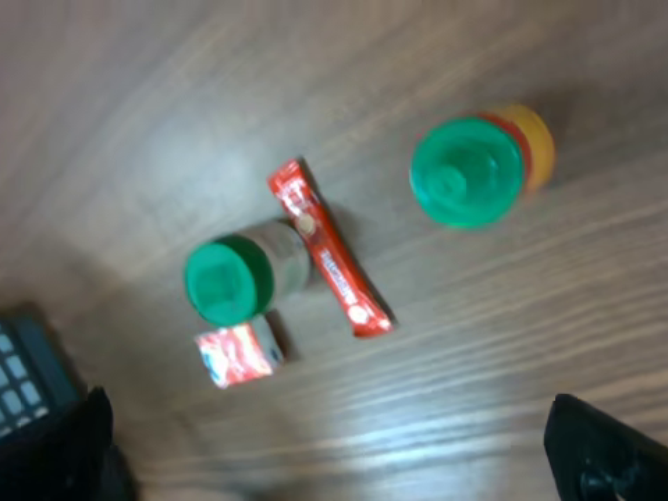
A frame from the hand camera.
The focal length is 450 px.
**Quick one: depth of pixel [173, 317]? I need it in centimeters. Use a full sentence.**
In camera coordinates, pixel [173, 317] has a depth of 47 centimeters.

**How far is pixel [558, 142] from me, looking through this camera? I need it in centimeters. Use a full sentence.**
From the lens, pixel [558, 142] is about 28 centimeters away.

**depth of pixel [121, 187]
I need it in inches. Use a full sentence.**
In camera coordinates, pixel [121, 187] has a depth of 18 inches.

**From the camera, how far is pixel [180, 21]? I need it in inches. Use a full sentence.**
The estimated depth of pixel [180, 21] from the camera is 15 inches.

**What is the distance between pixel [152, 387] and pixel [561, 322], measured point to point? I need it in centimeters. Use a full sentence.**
Pixel [152, 387] and pixel [561, 322] are 43 centimeters apart.

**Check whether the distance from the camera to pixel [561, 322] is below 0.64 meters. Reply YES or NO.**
YES

